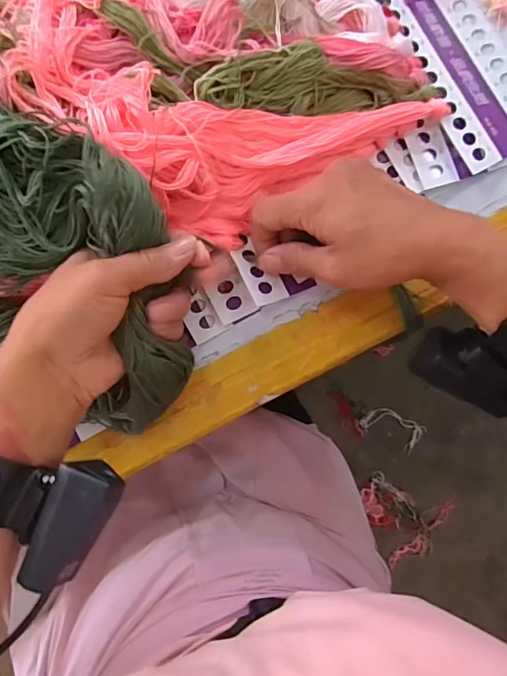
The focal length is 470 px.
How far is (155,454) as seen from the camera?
341mm

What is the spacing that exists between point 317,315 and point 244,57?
7.13 inches

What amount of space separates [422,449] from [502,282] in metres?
0.84

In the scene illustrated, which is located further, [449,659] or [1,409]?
[1,409]

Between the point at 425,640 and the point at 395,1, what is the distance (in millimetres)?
421

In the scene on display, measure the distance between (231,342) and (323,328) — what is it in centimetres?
7.0

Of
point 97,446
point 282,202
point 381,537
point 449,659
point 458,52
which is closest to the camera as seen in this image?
point 449,659

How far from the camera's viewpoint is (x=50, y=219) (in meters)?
0.27

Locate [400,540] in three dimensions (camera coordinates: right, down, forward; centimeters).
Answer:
(31.2, 43.5, 98.9)

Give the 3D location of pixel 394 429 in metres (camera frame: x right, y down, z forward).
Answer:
(0.304, 0.200, 1.017)

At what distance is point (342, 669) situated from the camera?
19.8 centimetres

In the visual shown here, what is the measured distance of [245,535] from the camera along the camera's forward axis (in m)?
0.37

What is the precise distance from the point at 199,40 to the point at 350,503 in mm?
421

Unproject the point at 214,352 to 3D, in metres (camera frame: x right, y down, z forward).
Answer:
(-0.029, 0.012, 0.349)

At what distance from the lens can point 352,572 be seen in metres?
0.40

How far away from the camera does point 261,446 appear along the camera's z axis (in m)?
0.45

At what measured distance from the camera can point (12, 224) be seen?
27.0cm

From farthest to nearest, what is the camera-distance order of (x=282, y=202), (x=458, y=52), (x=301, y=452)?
(x=301, y=452)
(x=458, y=52)
(x=282, y=202)

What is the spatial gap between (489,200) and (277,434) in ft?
0.87

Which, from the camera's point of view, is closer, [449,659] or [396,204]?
[449,659]

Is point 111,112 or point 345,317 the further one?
point 345,317

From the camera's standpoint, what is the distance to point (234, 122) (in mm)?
325

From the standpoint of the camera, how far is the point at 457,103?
14.35 inches
